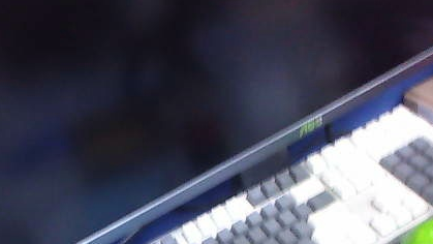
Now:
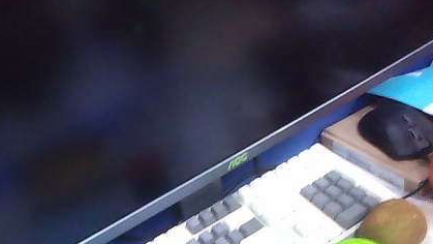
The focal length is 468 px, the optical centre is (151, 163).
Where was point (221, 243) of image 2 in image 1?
[287, 218]
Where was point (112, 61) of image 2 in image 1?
[166, 9]
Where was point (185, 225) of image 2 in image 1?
[246, 197]
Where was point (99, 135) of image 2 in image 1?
[152, 97]
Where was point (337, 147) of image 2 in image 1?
[423, 111]
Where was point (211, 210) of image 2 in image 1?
[275, 181]
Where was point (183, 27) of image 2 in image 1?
out of view
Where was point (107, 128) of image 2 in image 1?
[161, 88]
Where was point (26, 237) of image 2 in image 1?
[73, 207]
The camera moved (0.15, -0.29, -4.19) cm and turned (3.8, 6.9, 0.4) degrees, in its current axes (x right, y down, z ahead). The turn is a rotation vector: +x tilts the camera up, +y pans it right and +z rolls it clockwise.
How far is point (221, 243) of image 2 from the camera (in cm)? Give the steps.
Same point in image 1: (287, 218)
Lens distortion: small
With the camera's turn undone = (287, 218) rotated by (-3.8, -6.9, -0.4) degrees = (229, 247)
Shift in x = 229 − 221 = 8 px, too small to triangulate
Depth ≈ 55.1 cm
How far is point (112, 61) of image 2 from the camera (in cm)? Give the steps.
Same point in image 1: (166, 9)
Lens distortion: small
With the camera's turn undone = (166, 9) rotated by (-3.8, -6.9, -0.4) degrees = (109, 42)
Shift in y = 42 − 61 = -19 px
Pixels from centre = 42 − 163 = -121 px
Depth = (focal length × move down − pixels from centre × move ahead) ÷ shift = (468 × (-0.29) − (-121) × (-4.19)) ÷ (-19) = (-135.72 − 506.99) ÷ (-19) = -642.71 ÷ (-19) = 33.8 cm
